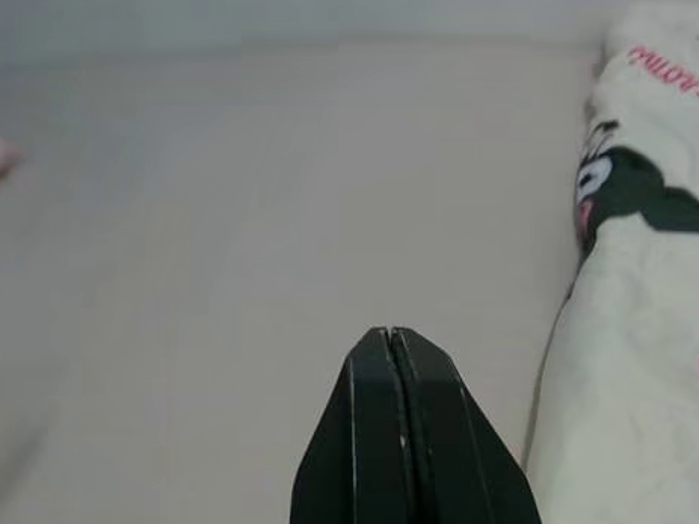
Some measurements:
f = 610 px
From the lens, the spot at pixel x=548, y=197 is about twenty-five inches away.
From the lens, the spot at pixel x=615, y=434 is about fifteen inches away.
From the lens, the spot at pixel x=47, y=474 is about eighteen inches away.
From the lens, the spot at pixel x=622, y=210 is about twenty-one inches away.
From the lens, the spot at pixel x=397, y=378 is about three inches away.
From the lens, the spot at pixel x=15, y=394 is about twenty inches away.
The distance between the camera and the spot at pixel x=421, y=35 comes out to thirty-seven inches.
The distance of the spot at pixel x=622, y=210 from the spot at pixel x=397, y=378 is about twenty inches.
